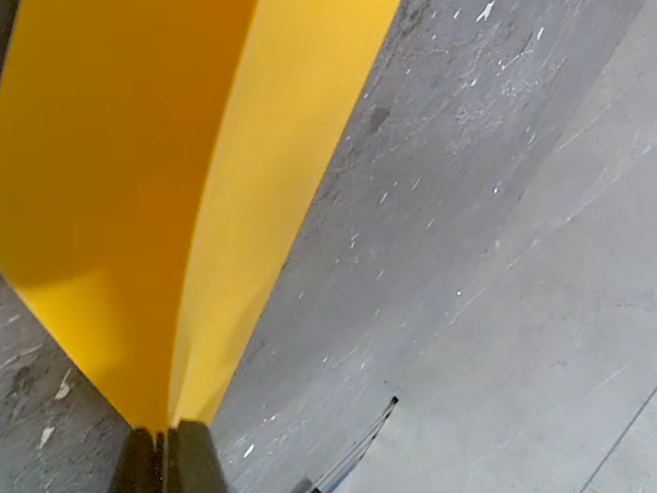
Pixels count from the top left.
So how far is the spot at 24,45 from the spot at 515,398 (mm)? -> Around 787 mm.
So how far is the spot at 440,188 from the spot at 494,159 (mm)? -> Around 106 mm.
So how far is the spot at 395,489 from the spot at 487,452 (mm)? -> Around 114 mm.
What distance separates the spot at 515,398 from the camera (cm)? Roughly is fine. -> 81 cm, roughly.
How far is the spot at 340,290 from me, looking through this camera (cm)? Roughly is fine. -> It's about 29 cm away.
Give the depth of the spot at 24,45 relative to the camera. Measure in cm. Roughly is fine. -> The spot at 24,45 sits about 7 cm away.
